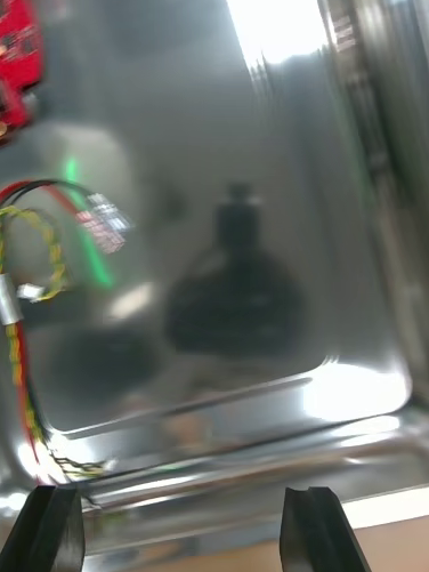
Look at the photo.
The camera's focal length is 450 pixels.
Question: Find the distance between point (309, 324) and the camera. Answer in millimetres.
Answer: 207 millimetres

Question: Estimate depth: the metal tray seen at (262, 144). Answer in millimetres.
Answer: 196 millimetres

Question: Could you estimate how far point (366, 188) is from the camera (millimetres)?
Answer: 196 millimetres

Question: does point (146, 499) sit further than 400 millimetres away from the lens
Reply YES or NO.
Answer: NO

Question: Looking at this photo, what's the depth of point (260, 252) (millimetres)?
Answer: 203 millimetres

Question: Distance, point (356, 250) to the metal tray seen at (262, 144) (millimetres)?
Answer: 62 millimetres

Question: Please estimate how far point (89, 152) lies from point (309, 324). Answer in millimetres.
Answer: 126 millimetres

Question: Report the depth value at point (356, 250). Answer in millimetres.
Answer: 201 millimetres

